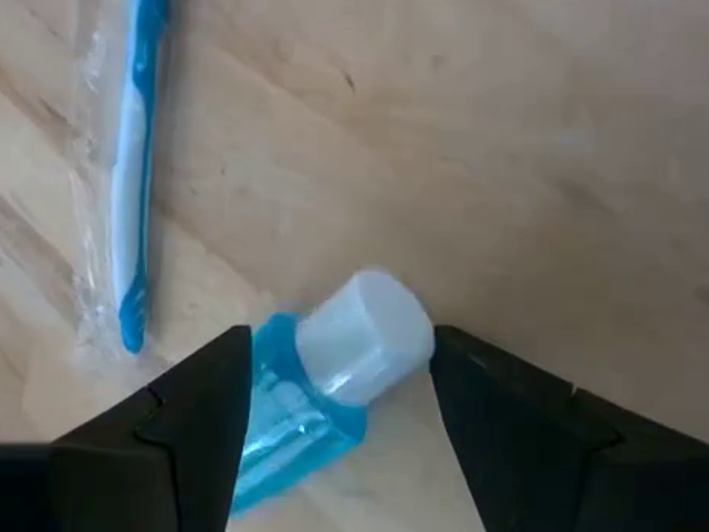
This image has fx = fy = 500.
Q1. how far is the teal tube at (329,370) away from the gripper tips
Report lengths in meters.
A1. 0.007 m

